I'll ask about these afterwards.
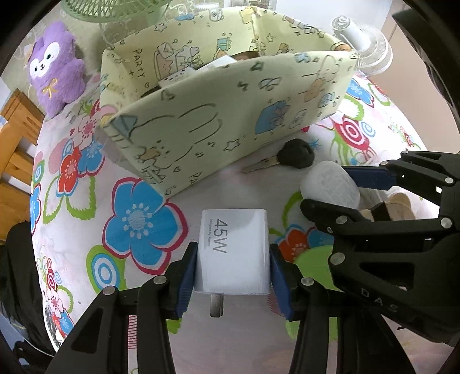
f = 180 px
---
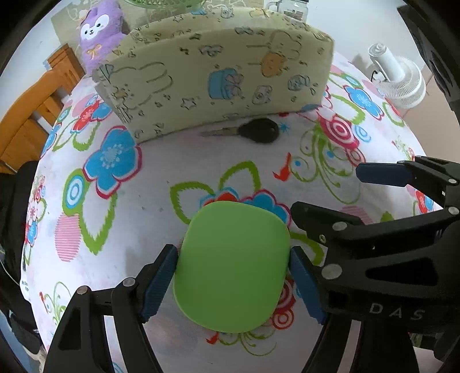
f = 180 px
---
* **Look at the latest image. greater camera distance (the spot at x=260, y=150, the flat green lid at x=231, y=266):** the spot at x=260, y=150
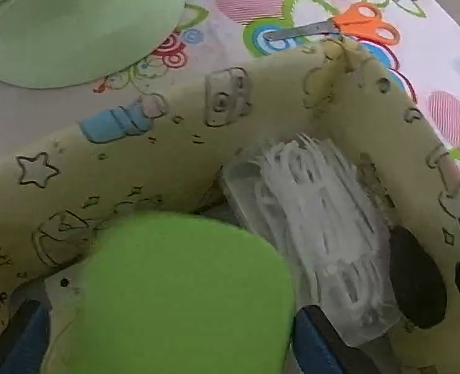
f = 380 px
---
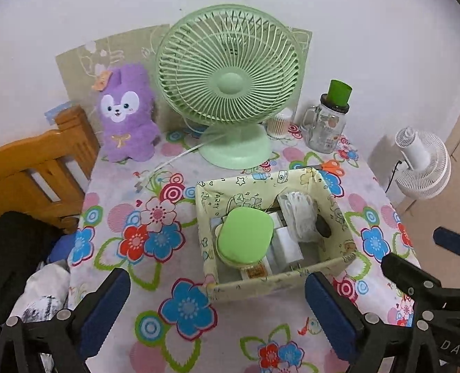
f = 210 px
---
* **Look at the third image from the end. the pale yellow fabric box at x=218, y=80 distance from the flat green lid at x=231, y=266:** 137 mm
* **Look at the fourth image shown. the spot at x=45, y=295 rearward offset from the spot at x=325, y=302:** 256 mm
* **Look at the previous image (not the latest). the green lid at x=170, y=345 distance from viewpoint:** 104 mm
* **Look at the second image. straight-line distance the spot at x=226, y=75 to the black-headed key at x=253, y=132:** 61 mm
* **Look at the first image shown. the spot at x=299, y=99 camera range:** 105 mm
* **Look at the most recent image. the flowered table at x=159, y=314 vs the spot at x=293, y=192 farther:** the spot at x=293, y=192
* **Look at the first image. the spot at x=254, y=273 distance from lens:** 94 mm
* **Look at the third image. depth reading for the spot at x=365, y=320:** 121 mm
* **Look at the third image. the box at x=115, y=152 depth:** 115 mm
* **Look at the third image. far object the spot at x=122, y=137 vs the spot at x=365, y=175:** the spot at x=365, y=175
